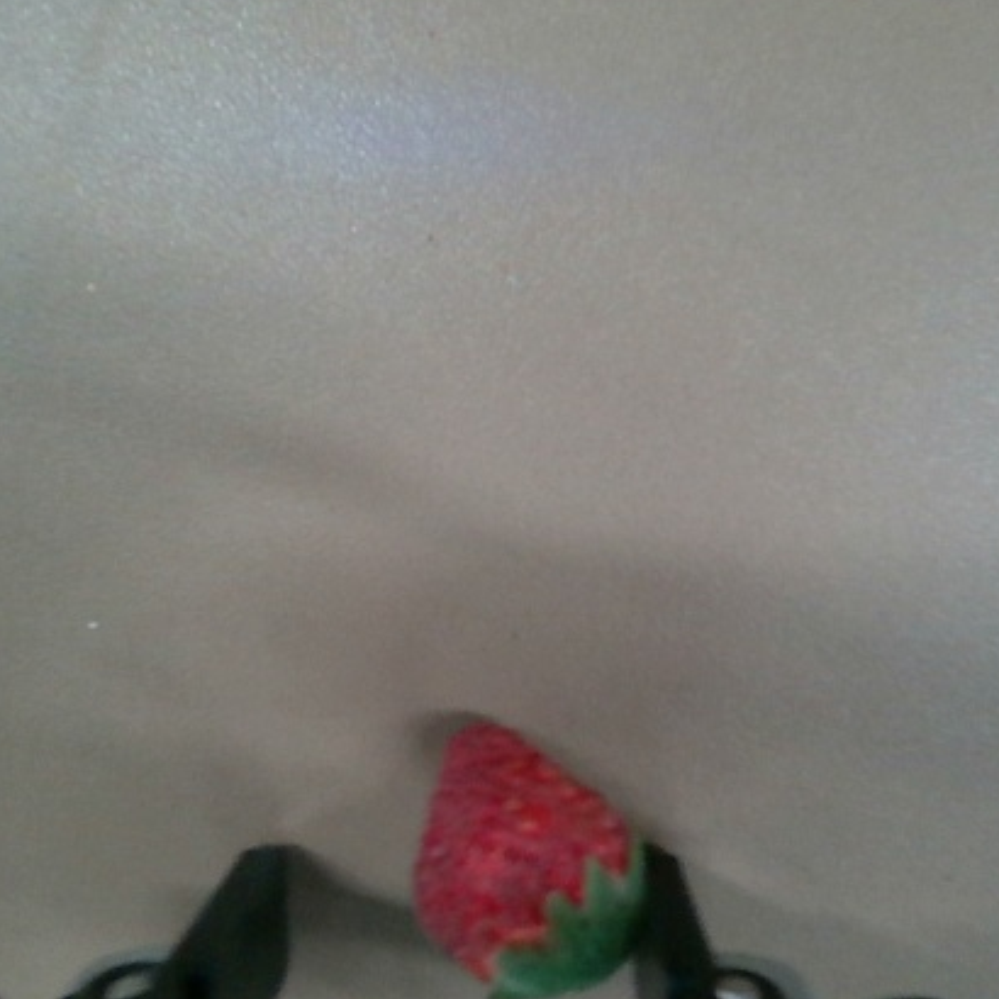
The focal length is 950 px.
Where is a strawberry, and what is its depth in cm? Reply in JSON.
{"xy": [529, 875], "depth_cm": 12.5}
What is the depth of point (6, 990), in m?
0.157
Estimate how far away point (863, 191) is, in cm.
13.3
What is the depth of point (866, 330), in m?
0.137
